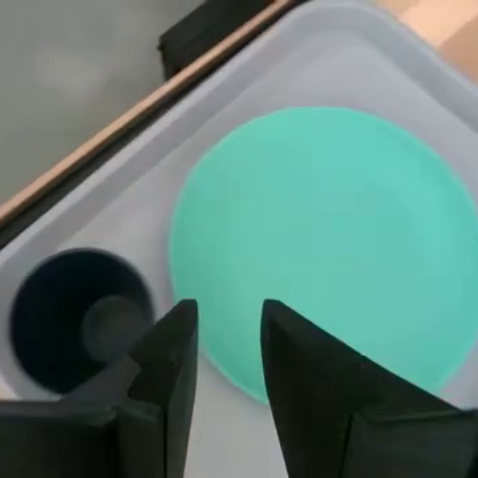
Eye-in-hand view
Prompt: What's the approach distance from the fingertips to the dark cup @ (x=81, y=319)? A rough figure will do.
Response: about 8 inches

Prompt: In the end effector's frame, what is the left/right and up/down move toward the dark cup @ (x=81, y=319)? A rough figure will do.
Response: 4 inches to the left / 5 inches down

